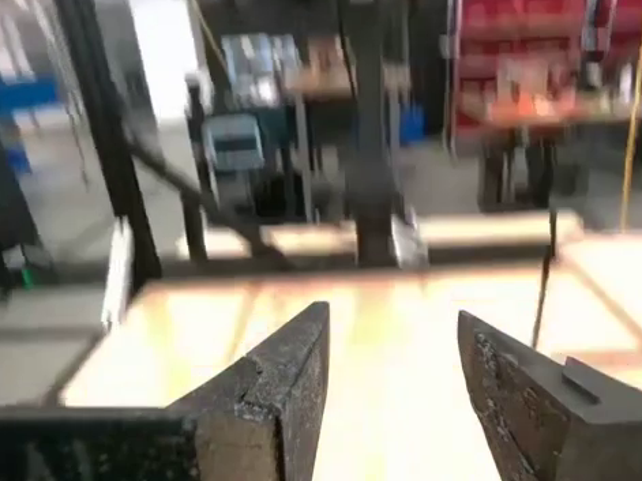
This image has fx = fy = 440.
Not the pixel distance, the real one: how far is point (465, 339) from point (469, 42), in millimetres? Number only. 3785
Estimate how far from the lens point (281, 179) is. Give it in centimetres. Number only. 292.1
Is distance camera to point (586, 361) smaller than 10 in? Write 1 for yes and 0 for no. 0
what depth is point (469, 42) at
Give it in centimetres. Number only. 334.6
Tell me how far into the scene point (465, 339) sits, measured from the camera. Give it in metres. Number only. 0.095
